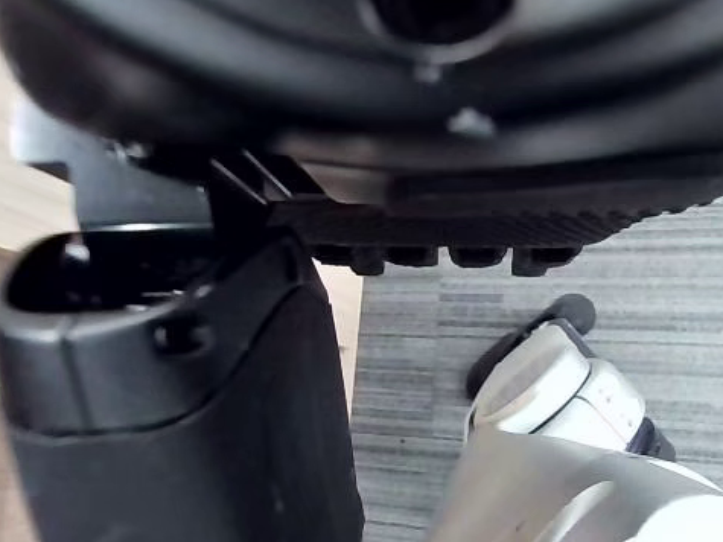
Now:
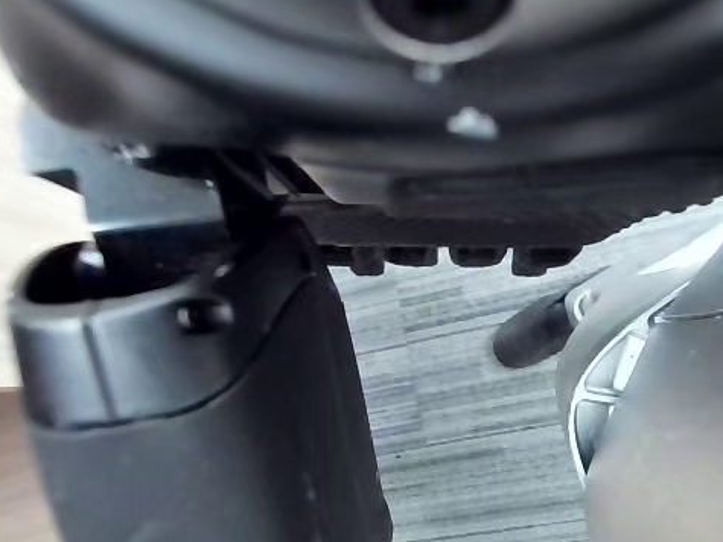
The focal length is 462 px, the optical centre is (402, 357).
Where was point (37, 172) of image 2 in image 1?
on the gripper
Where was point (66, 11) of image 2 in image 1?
on the gripper
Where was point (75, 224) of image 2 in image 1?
hidden
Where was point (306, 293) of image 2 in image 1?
on the gripper
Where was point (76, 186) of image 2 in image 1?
on the gripper
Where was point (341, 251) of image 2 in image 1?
on the gripper
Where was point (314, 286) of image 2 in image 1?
on the gripper
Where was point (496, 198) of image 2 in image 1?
on the gripper
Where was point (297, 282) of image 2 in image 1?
on the gripper
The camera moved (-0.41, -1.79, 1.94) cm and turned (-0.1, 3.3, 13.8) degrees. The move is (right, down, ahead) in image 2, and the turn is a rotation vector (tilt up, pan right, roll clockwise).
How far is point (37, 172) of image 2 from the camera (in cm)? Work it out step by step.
Match in image 1: it moves with the camera, so can't triangulate
Depth by eye ≈ 5.1 cm
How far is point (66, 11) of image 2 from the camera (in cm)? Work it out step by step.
Match in image 1: it moves with the camera, so can't triangulate
Depth by eye ≈ 3.9 cm
